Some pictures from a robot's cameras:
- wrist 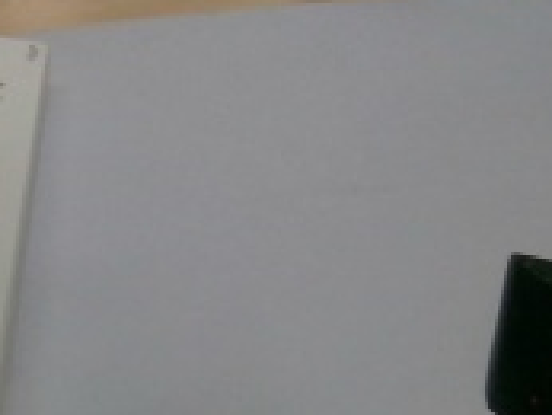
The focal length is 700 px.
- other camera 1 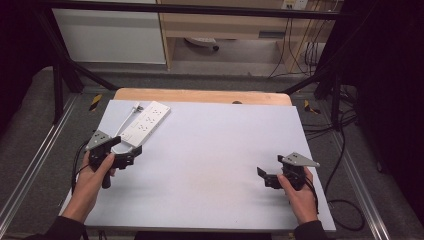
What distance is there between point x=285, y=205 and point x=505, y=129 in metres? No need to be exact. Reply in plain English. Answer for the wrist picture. 0.16 meters
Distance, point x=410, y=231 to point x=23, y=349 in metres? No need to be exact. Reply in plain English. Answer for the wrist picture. Roughly 0.18 meters.
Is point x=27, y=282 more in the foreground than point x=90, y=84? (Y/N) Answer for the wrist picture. Y
